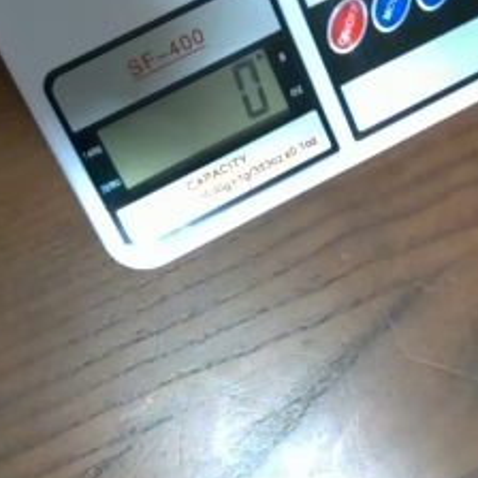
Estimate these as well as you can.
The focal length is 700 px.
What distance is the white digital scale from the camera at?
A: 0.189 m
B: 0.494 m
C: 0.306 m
A: 0.189 m
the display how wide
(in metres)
0.018 m.
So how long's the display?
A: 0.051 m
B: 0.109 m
A: 0.051 m
